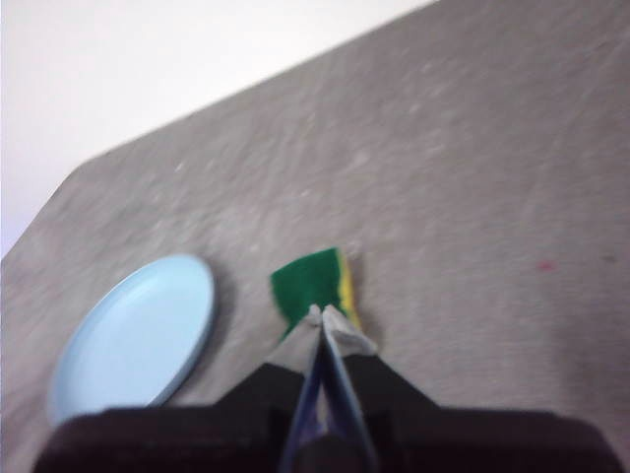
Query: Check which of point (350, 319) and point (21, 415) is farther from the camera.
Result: point (21, 415)
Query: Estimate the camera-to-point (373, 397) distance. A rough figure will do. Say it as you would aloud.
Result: eight centimetres
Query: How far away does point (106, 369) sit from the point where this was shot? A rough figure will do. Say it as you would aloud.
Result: forty-six centimetres
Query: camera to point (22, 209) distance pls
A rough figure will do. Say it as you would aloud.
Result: one hundred fourteen centimetres
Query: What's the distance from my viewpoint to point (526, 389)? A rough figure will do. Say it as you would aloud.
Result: twenty-six centimetres
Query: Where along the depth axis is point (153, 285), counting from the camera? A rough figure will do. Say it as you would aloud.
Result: fifty centimetres
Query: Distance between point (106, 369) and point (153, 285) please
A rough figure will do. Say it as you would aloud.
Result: ten centimetres
